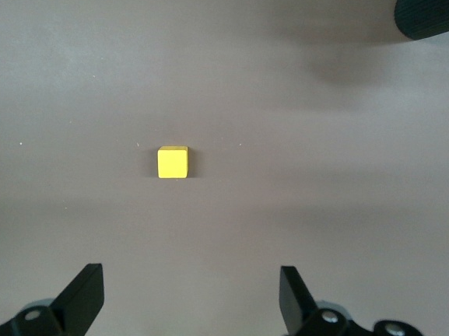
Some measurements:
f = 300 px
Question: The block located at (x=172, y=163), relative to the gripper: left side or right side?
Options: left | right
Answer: left

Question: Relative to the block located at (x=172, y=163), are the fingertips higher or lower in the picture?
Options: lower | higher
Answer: lower

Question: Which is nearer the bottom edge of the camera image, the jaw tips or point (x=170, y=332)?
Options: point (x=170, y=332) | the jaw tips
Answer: point (x=170, y=332)

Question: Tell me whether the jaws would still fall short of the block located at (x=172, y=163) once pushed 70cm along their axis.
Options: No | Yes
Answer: No

